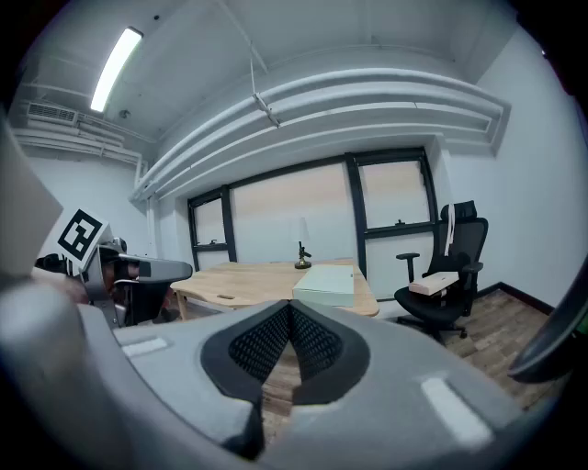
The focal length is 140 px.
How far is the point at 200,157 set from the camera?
123.2 cm

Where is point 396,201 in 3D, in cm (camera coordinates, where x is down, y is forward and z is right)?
(-32.8, 122.3, 105.8)

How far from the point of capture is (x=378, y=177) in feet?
4.10

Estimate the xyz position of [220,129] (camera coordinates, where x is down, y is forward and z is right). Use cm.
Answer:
(-91.4, 98.0, -63.8)

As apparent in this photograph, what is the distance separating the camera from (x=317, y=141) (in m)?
1.12

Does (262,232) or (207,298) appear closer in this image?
(207,298)

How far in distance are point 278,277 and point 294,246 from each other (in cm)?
76.3

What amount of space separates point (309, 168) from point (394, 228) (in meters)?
1.10

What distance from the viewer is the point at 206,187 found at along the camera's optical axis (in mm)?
1738

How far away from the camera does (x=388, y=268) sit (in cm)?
129.3

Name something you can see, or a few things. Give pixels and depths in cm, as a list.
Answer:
- folder (326,284): 53.3 cm

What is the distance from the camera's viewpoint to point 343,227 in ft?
4.64

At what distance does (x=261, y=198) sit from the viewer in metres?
1.67

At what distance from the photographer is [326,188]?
4.716 ft

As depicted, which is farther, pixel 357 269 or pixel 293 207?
pixel 293 207

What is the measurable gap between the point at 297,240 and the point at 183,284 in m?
0.85

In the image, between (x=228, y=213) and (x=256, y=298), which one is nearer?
(x=256, y=298)

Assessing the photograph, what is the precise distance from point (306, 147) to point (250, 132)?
528 mm
